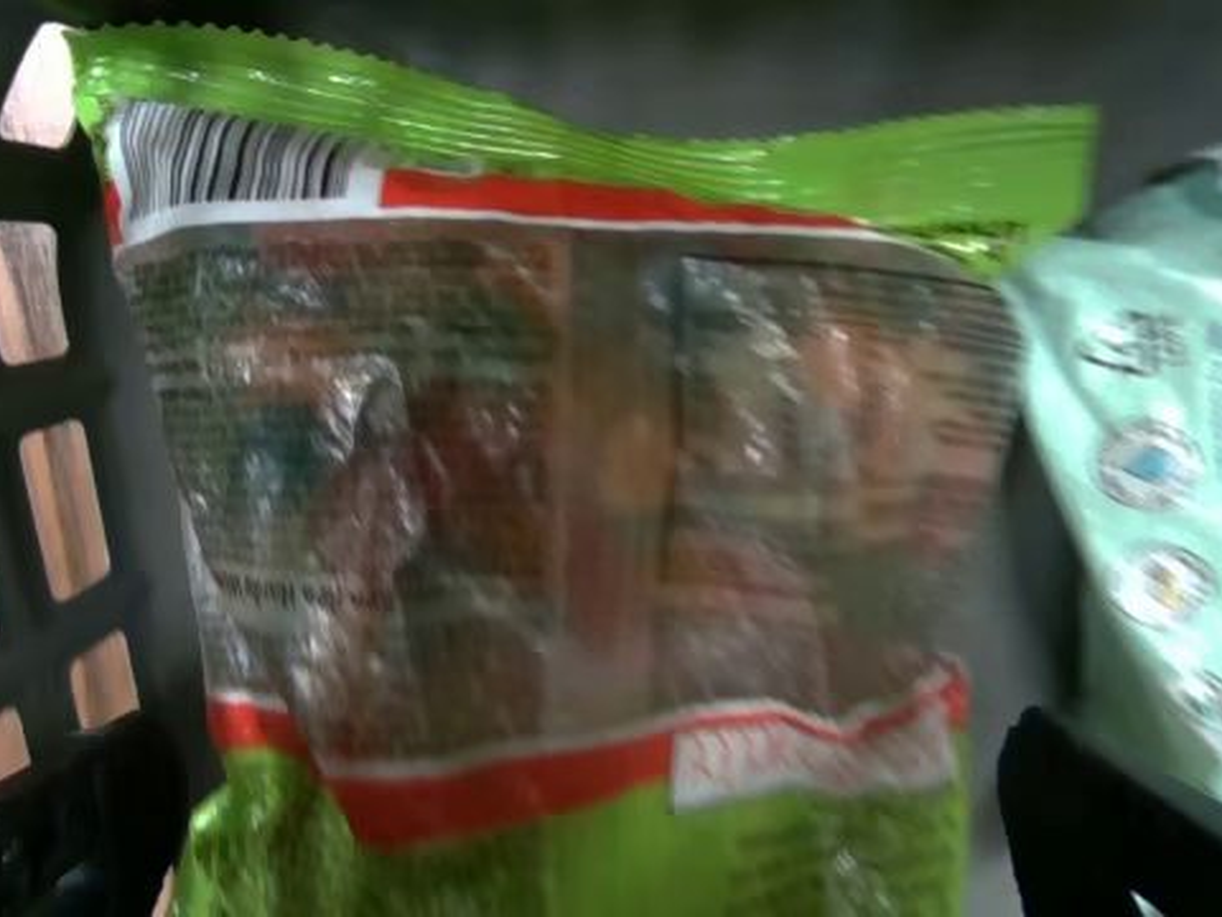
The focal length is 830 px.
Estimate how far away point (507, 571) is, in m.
0.10
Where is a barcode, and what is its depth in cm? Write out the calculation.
Pixel: (204, 156)
Edge pixels: (122, 162), (371, 145)
Apparent size = √((371 - 122)² + (162 - 145)²) = 250 px
Actual size ≈ 3.2 cm
Distance from the camera = focal length · actual size / apparent size = 830 · 3.2 / 250 = 10.6 cm
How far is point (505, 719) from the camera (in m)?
0.10
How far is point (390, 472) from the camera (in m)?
0.10
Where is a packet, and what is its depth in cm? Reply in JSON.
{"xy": [589, 403], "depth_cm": 9.9}
